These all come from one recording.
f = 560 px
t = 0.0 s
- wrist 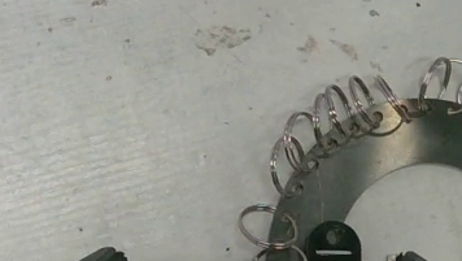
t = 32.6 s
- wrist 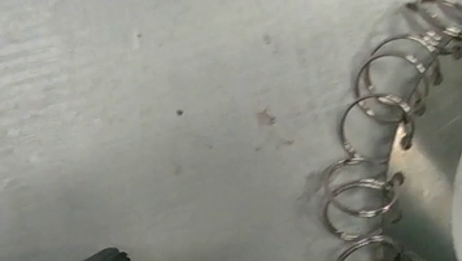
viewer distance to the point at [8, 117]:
14.6 cm
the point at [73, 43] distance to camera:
15.2 cm
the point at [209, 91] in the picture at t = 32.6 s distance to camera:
16.3 cm
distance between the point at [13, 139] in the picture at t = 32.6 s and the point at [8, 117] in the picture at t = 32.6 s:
0.6 cm
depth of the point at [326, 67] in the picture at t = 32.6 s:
17.5 cm
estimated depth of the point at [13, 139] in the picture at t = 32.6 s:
14.6 cm
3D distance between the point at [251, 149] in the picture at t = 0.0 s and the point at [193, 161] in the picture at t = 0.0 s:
2.2 cm
